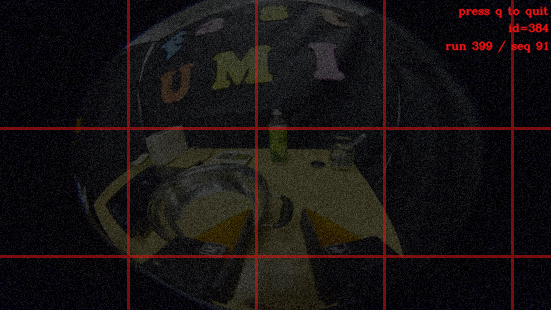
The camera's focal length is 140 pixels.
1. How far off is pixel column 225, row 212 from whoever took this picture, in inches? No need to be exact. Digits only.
11
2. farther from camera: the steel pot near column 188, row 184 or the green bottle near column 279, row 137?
green bottle
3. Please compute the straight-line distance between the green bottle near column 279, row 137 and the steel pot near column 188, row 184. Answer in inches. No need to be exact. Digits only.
13
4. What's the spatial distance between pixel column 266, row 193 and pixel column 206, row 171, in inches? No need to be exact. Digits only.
8
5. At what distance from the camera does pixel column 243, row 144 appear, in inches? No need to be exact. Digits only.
31
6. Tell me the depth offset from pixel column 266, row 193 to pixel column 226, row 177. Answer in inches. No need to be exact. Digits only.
4
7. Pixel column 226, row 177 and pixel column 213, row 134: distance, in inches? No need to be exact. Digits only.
21
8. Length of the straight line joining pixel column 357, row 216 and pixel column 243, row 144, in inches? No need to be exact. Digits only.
28
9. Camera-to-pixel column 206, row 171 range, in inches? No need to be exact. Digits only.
14
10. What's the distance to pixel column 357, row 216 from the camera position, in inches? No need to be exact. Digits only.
10
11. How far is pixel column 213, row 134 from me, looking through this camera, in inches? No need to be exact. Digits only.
30
